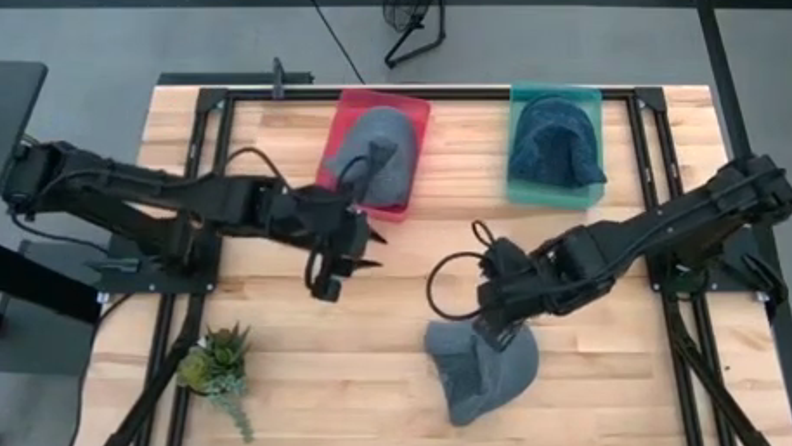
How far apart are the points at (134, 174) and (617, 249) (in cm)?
58.7
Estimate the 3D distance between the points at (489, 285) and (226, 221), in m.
0.342
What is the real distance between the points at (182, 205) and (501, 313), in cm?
41.8
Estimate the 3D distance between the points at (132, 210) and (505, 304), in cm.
58.0
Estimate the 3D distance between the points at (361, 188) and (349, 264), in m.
0.114
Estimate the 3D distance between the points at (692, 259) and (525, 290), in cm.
39.7
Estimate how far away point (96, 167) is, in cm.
67.0
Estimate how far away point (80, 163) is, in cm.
66.3
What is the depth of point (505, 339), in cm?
73.8
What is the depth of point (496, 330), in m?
0.739
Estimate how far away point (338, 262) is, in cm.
80.6
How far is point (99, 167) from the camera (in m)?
0.672
